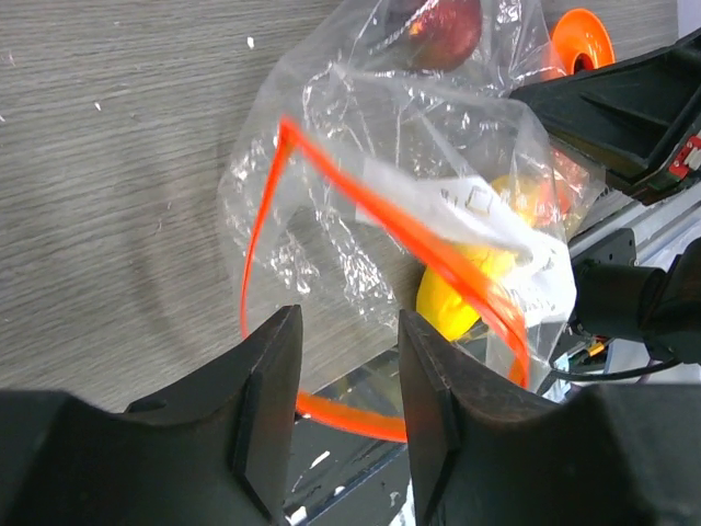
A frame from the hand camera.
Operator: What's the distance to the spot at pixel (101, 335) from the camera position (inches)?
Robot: 8.2 in
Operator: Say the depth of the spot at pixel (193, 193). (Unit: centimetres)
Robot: 22.7 cm
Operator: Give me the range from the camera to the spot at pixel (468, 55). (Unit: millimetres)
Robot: 254 mm
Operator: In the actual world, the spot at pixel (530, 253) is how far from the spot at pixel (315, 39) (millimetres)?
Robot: 161 mm
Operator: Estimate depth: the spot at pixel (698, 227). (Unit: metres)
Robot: 0.583 m
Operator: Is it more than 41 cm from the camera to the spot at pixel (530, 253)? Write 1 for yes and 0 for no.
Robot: 0
